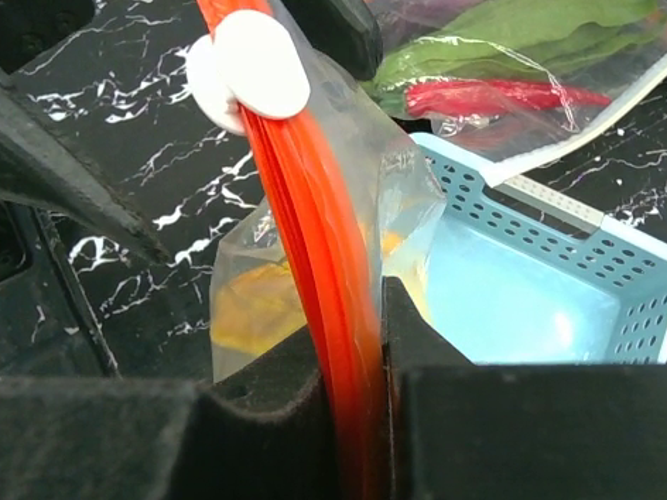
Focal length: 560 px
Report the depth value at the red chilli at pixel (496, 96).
About 43.1 centimetres from the camera.
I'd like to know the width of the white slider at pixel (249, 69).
That'd be about 1.6 centimetres.
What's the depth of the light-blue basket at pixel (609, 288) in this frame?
42.2 centimetres or so.
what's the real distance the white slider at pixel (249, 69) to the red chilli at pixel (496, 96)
My estimate is 37.7 centimetres.
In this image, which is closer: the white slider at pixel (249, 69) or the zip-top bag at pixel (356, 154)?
Closer: the white slider
